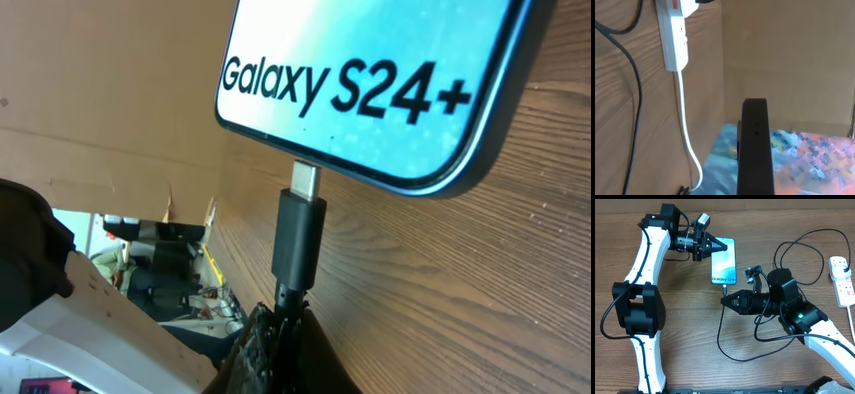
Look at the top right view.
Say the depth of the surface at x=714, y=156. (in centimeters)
111.6 cm
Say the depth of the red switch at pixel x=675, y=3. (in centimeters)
48.7 cm
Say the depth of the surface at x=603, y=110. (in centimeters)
40.0 cm
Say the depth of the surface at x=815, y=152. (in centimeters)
104.4 cm
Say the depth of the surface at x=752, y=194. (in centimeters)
8.0 cm
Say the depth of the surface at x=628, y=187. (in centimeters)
46.9 cm
